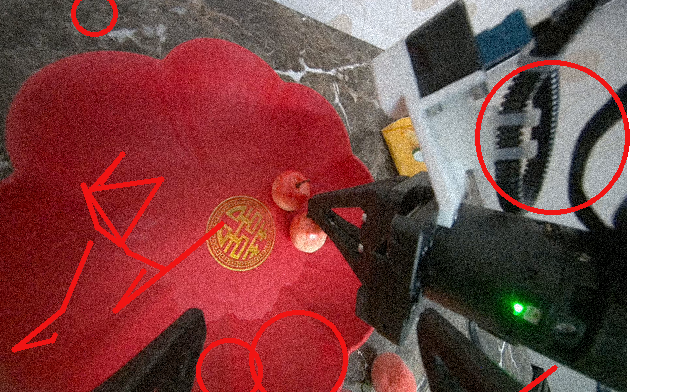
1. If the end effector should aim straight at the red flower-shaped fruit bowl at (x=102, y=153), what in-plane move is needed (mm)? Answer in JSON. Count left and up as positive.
{"left_mm": 120, "up_mm": 52}
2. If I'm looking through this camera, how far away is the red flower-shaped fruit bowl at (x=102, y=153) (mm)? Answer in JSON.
{"answer_mm": 126}
